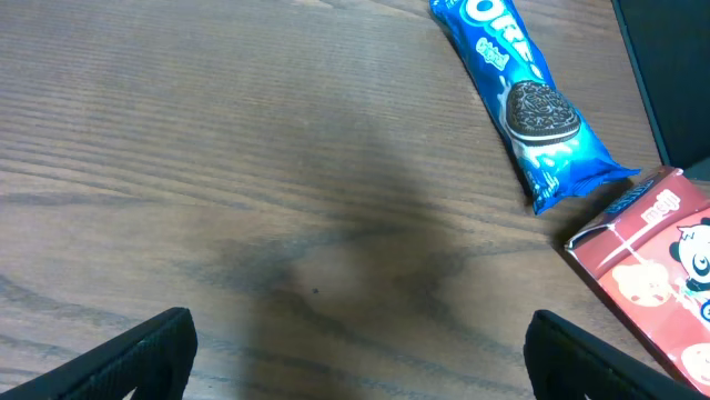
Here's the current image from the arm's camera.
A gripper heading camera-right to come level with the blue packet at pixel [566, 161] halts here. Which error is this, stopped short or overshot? Stopped short
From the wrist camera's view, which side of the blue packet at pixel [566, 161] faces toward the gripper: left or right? Left
